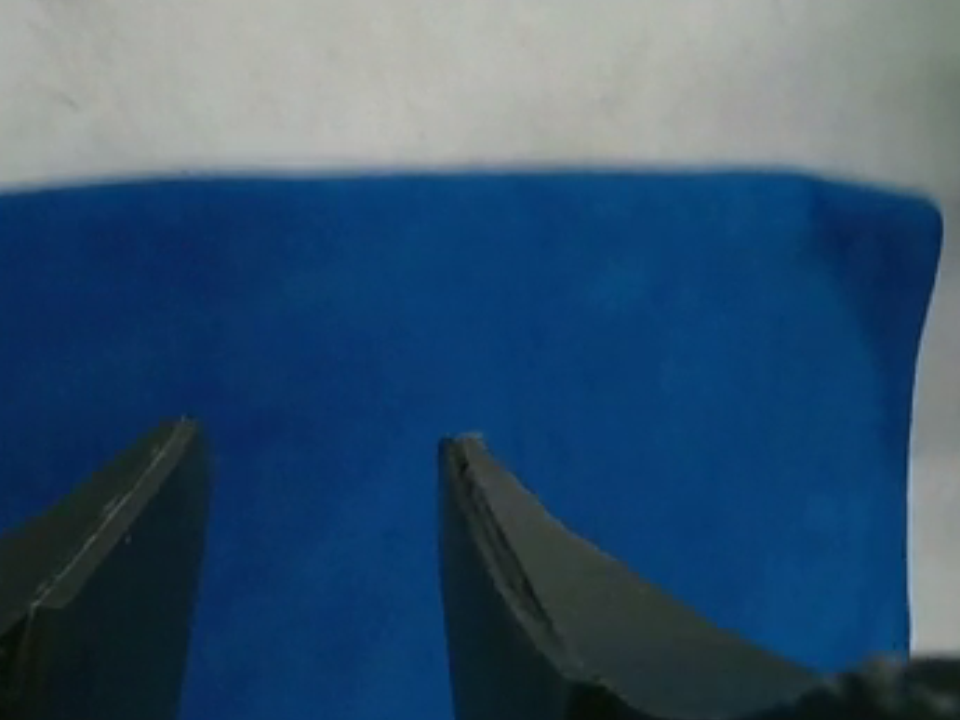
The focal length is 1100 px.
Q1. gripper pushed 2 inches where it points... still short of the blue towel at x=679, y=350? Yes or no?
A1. Yes

